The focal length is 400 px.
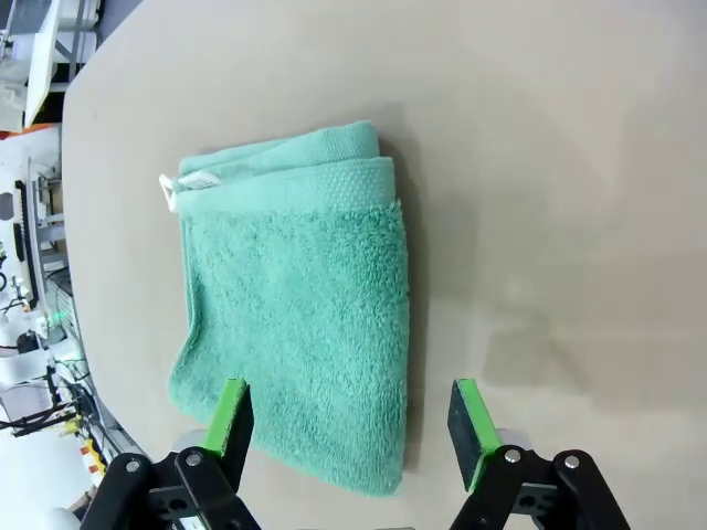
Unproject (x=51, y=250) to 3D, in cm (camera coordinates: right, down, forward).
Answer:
(-196.0, -15.0, 205.8)

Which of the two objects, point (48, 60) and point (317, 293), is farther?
point (48, 60)

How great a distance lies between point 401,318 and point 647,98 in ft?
0.423

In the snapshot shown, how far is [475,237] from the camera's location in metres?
0.152

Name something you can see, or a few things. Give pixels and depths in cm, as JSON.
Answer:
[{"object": "towel", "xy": [299, 299], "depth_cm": 19.3}]

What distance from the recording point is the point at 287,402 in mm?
208

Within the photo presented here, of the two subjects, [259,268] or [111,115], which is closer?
[259,268]

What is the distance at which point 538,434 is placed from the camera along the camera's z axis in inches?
5.81

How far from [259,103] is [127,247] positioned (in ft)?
0.860

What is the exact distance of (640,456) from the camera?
0.119 metres

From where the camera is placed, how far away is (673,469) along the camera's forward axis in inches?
4.30

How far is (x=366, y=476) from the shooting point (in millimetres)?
186

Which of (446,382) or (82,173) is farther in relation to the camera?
(82,173)

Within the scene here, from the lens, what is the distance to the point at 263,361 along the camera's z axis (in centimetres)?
21.4

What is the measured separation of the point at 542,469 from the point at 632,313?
70mm

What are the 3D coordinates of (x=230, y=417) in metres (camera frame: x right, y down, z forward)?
(-0.036, 0.042, 0.107)

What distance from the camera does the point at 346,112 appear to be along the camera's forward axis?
0.179 metres

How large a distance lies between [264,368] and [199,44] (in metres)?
0.233
